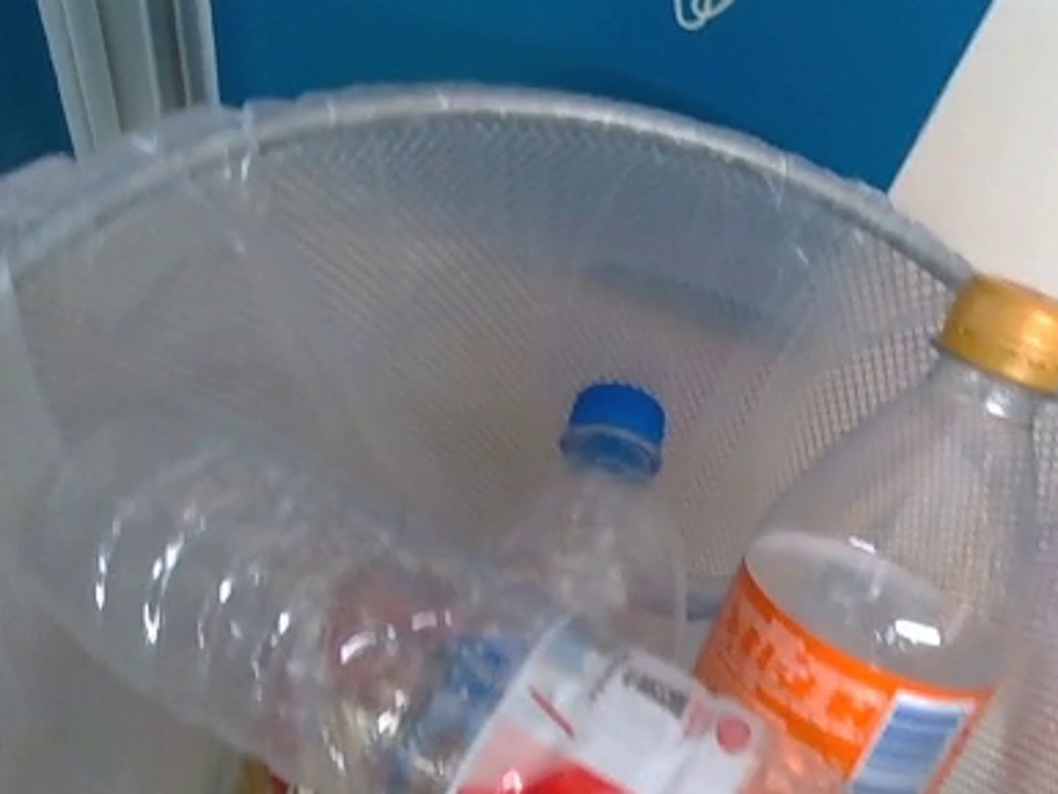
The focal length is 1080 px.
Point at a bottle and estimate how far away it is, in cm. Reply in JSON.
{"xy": [861, 627], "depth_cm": 24.7}
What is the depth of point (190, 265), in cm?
23.5
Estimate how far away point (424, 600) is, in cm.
21.8
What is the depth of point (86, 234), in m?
0.207
